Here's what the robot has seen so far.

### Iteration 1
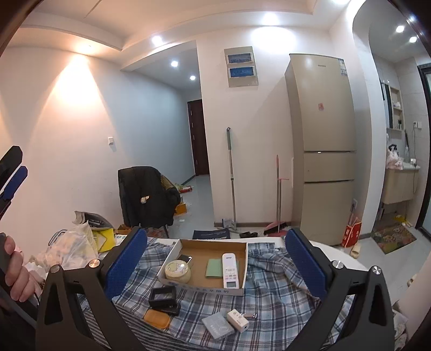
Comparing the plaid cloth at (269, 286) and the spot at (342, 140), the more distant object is the spot at (342, 140).
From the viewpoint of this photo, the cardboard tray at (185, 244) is 55.5 centimeters away.
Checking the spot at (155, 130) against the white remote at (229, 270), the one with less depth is the white remote at (229, 270).
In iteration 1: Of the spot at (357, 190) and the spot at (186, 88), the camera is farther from the spot at (186, 88).

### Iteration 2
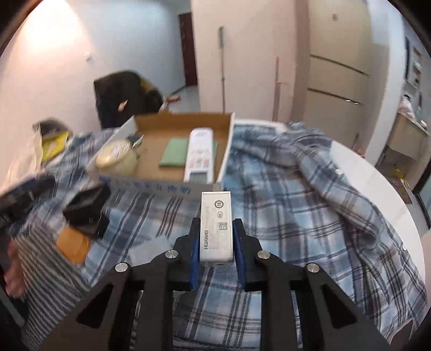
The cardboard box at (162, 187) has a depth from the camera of 21.1 centimeters.
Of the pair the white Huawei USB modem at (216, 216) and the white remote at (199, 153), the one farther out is the white remote.
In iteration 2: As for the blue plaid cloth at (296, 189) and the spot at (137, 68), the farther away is the spot at (137, 68).
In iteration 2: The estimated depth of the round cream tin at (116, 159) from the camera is 22.5 centimeters.
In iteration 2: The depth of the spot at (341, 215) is 17.6 centimeters.
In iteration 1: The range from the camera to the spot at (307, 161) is 116.2 centimeters.
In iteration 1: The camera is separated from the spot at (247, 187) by 183.2 centimeters.
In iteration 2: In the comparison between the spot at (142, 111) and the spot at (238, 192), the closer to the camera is the spot at (238, 192).
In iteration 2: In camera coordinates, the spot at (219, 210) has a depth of 10.7 centimeters.
